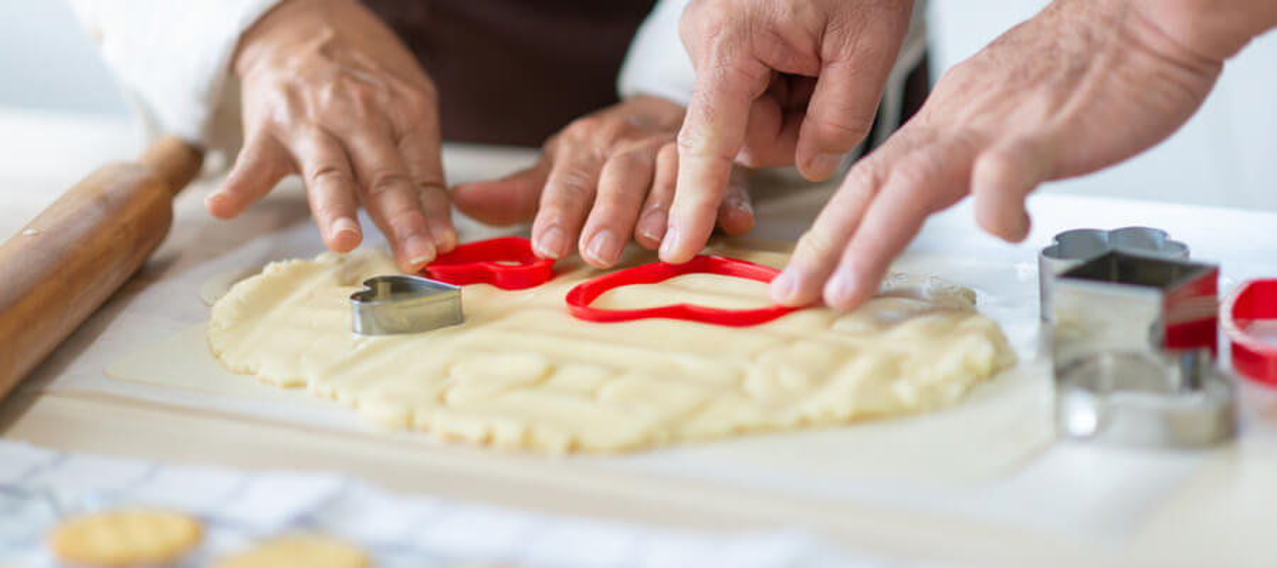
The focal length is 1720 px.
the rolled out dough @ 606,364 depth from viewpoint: 68.6cm
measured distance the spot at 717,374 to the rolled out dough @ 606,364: 4.6cm
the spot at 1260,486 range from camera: 59.6cm
